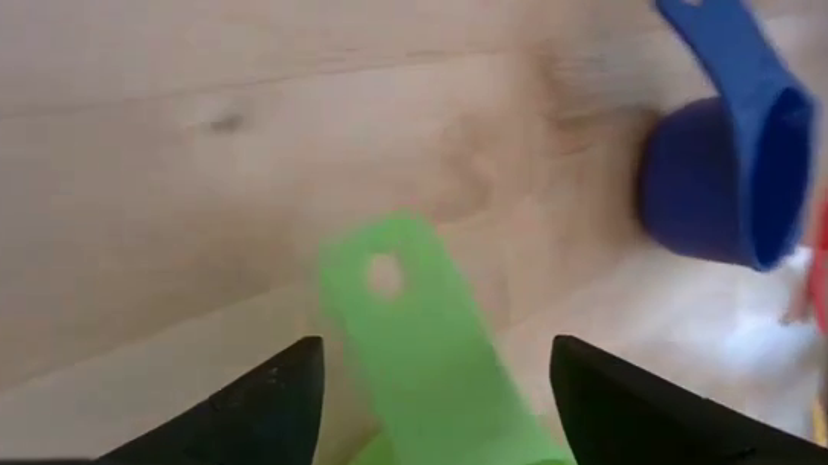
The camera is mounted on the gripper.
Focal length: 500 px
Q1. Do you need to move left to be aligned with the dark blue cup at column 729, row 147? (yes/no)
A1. no

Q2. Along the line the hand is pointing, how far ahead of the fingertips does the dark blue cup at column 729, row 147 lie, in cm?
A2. 8.8 cm

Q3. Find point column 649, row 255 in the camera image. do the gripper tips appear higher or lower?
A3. lower

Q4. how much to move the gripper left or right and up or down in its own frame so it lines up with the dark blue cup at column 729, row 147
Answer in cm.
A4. right: 11.2 cm, up: 4.0 cm

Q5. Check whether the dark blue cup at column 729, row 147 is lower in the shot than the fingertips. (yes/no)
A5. no

